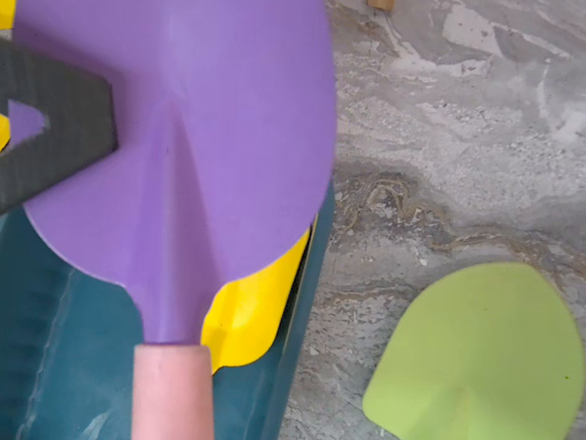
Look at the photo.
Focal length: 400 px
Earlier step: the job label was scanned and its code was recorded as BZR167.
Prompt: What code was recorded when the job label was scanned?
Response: BZR167

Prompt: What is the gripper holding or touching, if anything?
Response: It overlaps the purple shovel; contact isn't clear.

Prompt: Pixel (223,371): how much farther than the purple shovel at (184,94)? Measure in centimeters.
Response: 12.8 cm

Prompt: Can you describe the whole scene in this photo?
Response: A purple shovel-shaped tool with a pink handle is in front of a teal tray or bin, with a yellow item partly hidden behind it. A light green rounded item lies on the grey marbled surface to the right. A dark grey gripper part comes in from the left edge.

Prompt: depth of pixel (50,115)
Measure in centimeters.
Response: 7.6 cm

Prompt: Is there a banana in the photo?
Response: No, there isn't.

